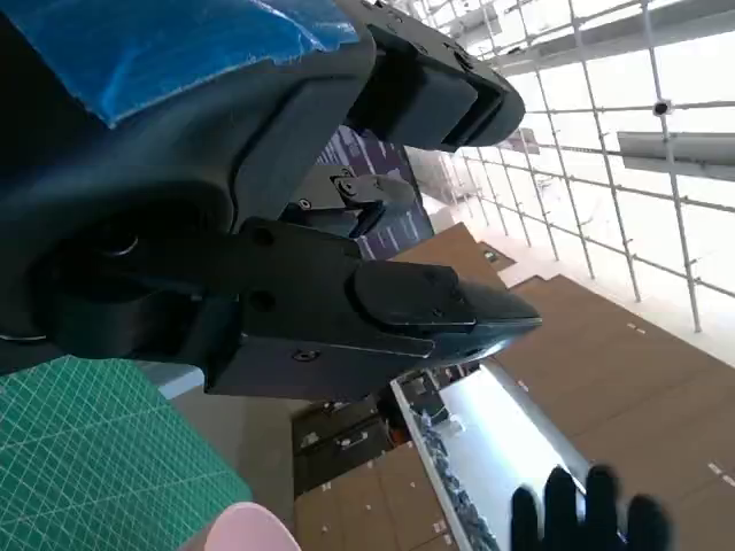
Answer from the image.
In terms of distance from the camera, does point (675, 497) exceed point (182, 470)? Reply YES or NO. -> YES
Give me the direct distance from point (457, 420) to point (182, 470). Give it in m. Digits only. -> 2.6
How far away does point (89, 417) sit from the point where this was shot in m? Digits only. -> 0.3
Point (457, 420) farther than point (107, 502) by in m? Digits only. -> 2.5
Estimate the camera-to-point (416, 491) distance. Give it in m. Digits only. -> 2.2
